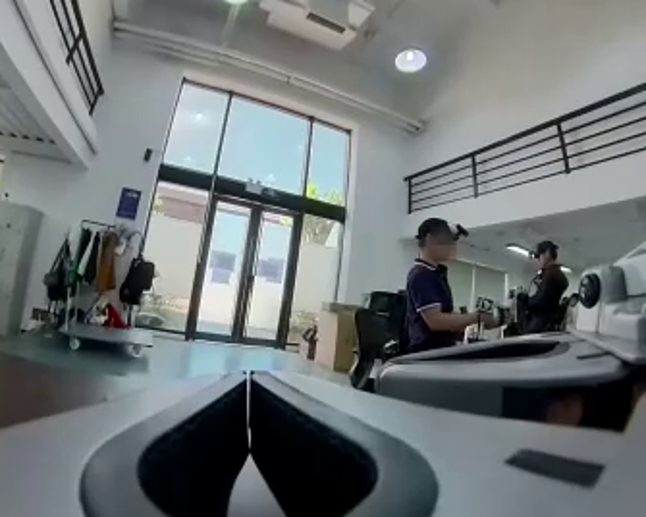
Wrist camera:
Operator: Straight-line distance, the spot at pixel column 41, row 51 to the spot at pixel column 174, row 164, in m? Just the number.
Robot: 2.960
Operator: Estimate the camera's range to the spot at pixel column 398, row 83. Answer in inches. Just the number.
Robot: 242.8
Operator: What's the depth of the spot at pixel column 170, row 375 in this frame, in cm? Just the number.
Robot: 271.4
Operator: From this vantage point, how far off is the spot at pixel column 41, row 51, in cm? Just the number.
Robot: 127.2
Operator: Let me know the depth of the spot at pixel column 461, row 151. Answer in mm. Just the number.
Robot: 5226
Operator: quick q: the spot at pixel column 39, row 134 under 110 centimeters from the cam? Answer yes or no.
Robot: No.
